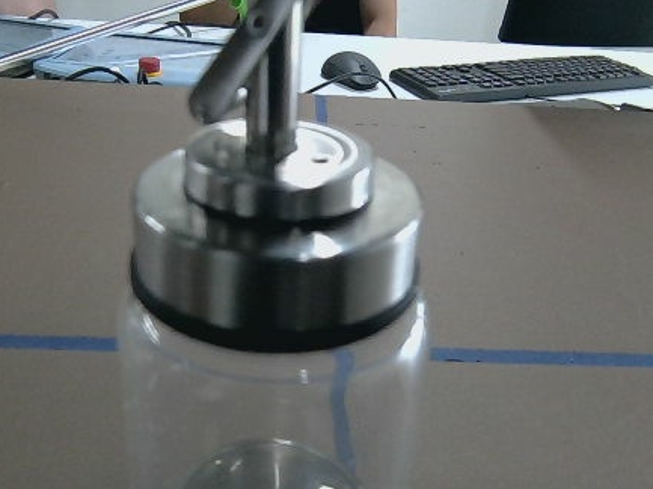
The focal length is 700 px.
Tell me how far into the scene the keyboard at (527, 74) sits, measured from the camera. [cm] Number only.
111.9
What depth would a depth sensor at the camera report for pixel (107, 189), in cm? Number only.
48.0
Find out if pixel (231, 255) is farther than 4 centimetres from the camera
yes
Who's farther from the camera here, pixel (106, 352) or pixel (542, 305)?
pixel (542, 305)
